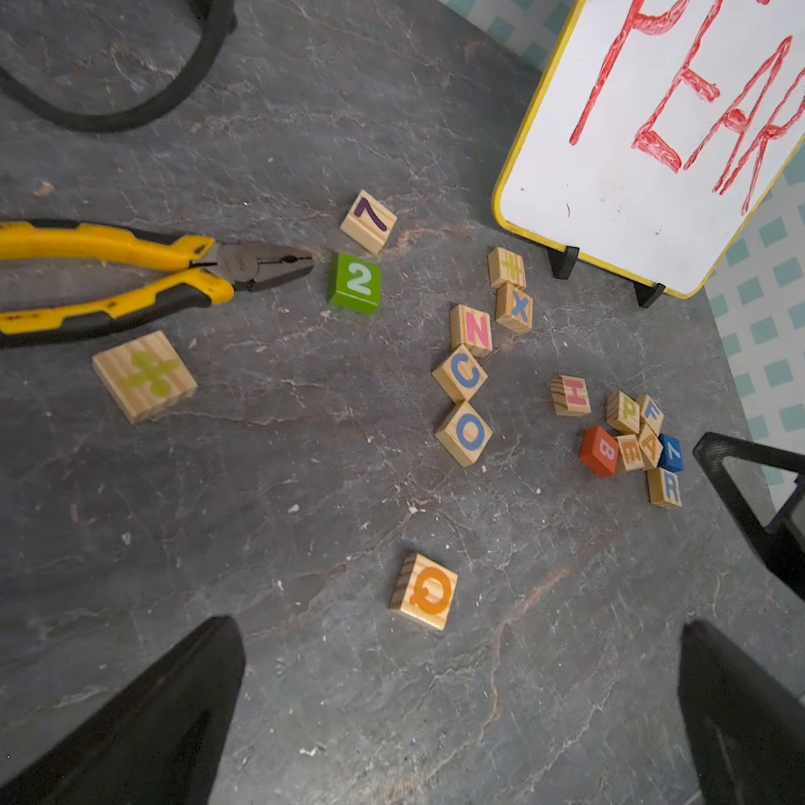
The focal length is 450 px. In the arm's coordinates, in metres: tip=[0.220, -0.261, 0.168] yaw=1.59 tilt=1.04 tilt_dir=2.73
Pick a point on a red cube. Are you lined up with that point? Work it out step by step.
Red cube: pixel (598, 454)
Where the gripper would land, going straight down: (259, 627)
Gap right in the picture ≈ 0.245 m
Gap up in the picture ≈ 0.117 m
Picture right, in the arm's axes = (cos(yaw), sin(yaw)) = (cos(1.59), sin(1.59)) = (-0.019, 1.000)
Picture up, in the arm's axes = (-sin(yaw), cos(yaw)) = (-1.000, -0.019)
Move = gap right * picture right + gap up * picture up = 0.245 * (-0.019, 1.000) + 0.117 * (-1.000, -0.019) = (-0.122, 0.243) m
New position = tip + move = (0.220, -0.261) + (-0.122, 0.243) = (0.098, -0.018) m
Length of the move = sqrt((-0.122)^2 + 0.243^2) = 0.272 m
Lined up (within 0.02 m)? 0.272 >= 0.02, so no
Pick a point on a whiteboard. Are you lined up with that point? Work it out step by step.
Whiteboard: pixel (683, 96)
Where the gripper would land, going straight down: (259, 627)
Gap right in the picture ≈ 0.232 m
Gap up in the picture ≈ 0.366 m
Picture right, in the arm's axes = (cos(yaw), sin(yaw)) = (cos(1.59), sin(1.59)) = (-0.019, 1.000)
Picture up, in the arm's axes = (-sin(yaw), cos(yaw)) = (-1.000, -0.019)
Move = gap right * picture right + gap up * picture up = 0.232 * (-0.019, 1.000) + 0.366 * (-1.000, -0.019) = (-0.370, 0.225) m
New position = tip + move = (0.220, -0.261) + (-0.370, 0.225) = (-0.150, -0.036) m
Length of the move = sqrt((-0.370)^2 + 0.225^2) = 0.433 m
Lined up (within 0.02 m)? 0.433 >= 0.02, so no
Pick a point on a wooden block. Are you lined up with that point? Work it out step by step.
Wooden block: pixel (147, 378)
Where the gripper would land, going straight down: (259, 627)
Gap right in the picture ≈ -0.069 m
Gap up in the picture ≈ 0.095 m
Picture right, in the arm's axes = (cos(yaw), sin(yaw)) = (cos(1.59), sin(1.59)) = (-0.019, 1.000)
Picture up, in the arm's axes = (-sin(yaw), cos(yaw)) = (-1.000, -0.019)
Move = gap right * picture right + gap up * picture up = -0.069 * (-0.019, 1.000) + 0.095 * (-1.000, -0.019) = (-0.094, -0.071) m
New position = tip + move = (0.220, -0.261) + (-0.094, -0.071) = (0.126, -0.332) m
Length of the move = sqrt((-0.094)^2 + (-0.071)^2) = 0.118 m
Lined up (within 0.02 m)? 0.118 >= 0.02, so no
